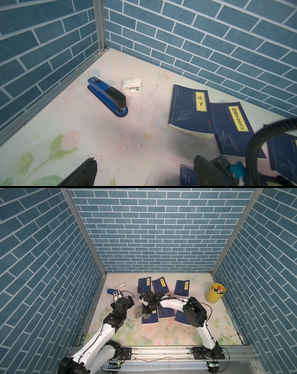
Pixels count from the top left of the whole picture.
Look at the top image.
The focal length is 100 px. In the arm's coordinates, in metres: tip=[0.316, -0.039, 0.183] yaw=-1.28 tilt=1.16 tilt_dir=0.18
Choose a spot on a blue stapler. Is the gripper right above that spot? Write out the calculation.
Blue stapler: pixel (107, 96)
Spot straight below the gripper: (125, 176)
Offset right in the image ≈ -0.074 m
Offset up in the image ≈ 0.171 m
Image right, in the arm's axes = (cos(yaw), sin(yaw)) = (cos(-1.28), sin(-1.28)) = (0.287, -0.958)
Image up, in the arm's axes = (-sin(yaw), cos(yaw)) = (0.958, 0.287)
Move = offset right × image right + offset up × image up = -0.074 × (0.287, -0.958) + 0.171 × (0.958, 0.287) = (0.143, 0.120) m
Target = tip + move = (0.316, -0.039) + (0.143, 0.120) = (0.459, 0.081) m
Length of the move = √(0.143² + 0.120²) = 0.187 m
Lined up (within 0.02 m)? 0.187 ≥ 0.02, so no
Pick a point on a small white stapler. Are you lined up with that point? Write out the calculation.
Small white stapler: pixel (131, 85)
Spot straight below the gripper: (125, 176)
Offset right in the image ≈ -0.011 m, after correcting for the viewing angle (in raw pixels, the point is right of the landing spot)
Offset up in the image ≈ 0.232 m
Image right, in the arm's axes = (cos(yaw), sin(yaw)) = (cos(-1.28), sin(-1.28)) = (0.287, -0.958)
Image up, in the arm's axes = (-sin(yaw), cos(yaw)) = (0.958, 0.287)
Move = offset right × image right + offset up × image up = -0.011 × (0.287, -0.958) + 0.232 × (0.958, 0.287) = (0.219, 0.077) m
Target = tip + move = (0.316, -0.039) + (0.219, 0.077) = (0.535, 0.038) m
Length of the move = √(0.219² + 0.077²) = 0.232 m
Lined up (within 0.02 m)? 0.232 ≥ 0.02, so no
